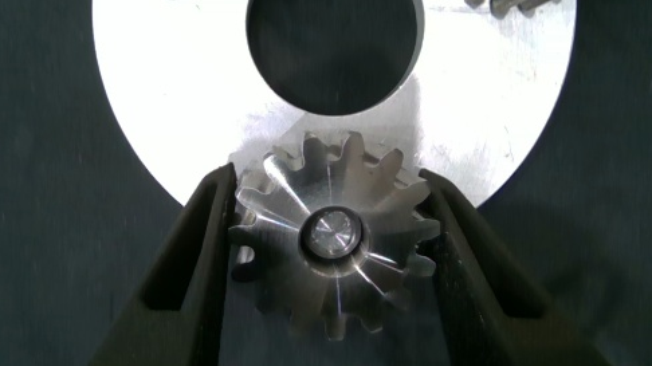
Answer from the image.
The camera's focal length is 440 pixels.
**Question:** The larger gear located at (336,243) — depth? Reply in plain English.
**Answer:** 10.2 cm.

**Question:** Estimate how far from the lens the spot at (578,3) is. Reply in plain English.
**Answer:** Around 13.8 cm.

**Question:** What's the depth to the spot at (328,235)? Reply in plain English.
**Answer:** Somewhere near 10.2 cm.

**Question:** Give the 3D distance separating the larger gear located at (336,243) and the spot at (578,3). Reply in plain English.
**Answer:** About 10.6 cm, straight-line.

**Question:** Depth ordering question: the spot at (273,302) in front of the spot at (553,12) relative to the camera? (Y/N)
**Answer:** Y

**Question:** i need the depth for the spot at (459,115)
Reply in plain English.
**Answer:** Looks like 13.4 cm.

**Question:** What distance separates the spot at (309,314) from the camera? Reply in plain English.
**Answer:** 10.0 cm, roughly.

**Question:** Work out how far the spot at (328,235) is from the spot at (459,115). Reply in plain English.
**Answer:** Somewhere around 6.0 cm.

